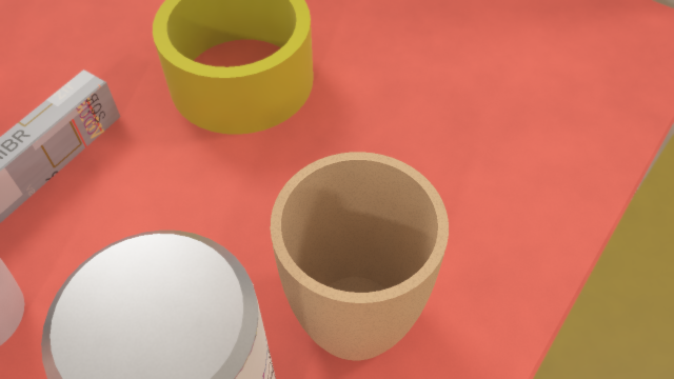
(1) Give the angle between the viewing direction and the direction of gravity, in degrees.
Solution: 35
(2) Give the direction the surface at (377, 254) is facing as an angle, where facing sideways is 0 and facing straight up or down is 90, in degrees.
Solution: 13
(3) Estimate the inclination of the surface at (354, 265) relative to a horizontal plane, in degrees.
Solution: 74
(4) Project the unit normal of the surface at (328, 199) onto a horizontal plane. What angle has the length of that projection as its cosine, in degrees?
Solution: 3
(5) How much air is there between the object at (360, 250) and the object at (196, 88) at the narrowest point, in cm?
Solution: 10
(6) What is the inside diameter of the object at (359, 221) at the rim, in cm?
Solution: 6
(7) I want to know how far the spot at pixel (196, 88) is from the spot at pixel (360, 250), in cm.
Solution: 13
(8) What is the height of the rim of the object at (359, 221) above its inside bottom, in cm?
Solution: 9
